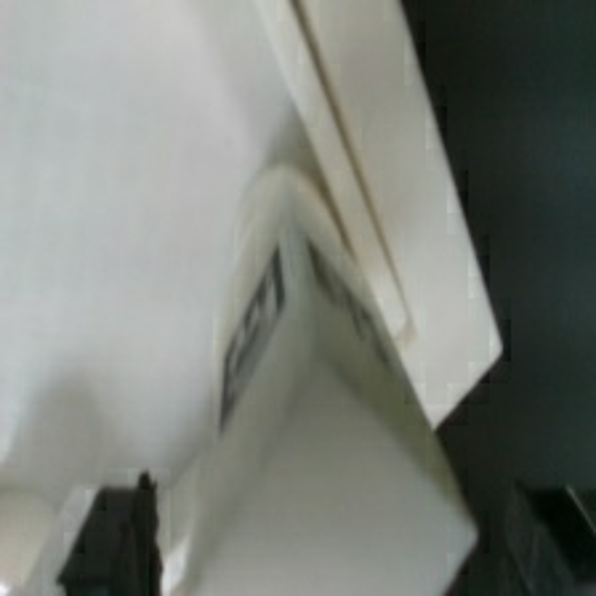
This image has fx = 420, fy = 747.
Ranking point <552, 59> and point <296, 389> by depth, the farther comes out as point <552, 59>.
The estimated depth of point <349, 206> from the camera is 11.3 cm.
The range from the camera to point <131, 339> is 14.0 cm.
